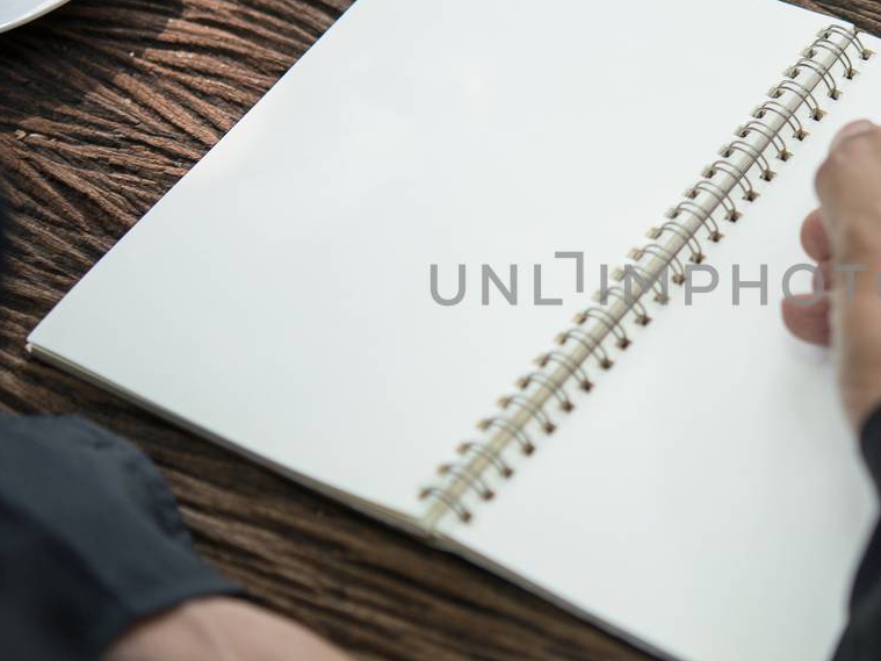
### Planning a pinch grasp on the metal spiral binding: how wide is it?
1.6 cm

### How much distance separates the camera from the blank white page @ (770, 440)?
58.9 cm

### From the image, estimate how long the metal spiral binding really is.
19.5 cm

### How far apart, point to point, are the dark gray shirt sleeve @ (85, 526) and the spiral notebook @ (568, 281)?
15.5 cm

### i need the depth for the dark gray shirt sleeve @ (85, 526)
55.9 cm

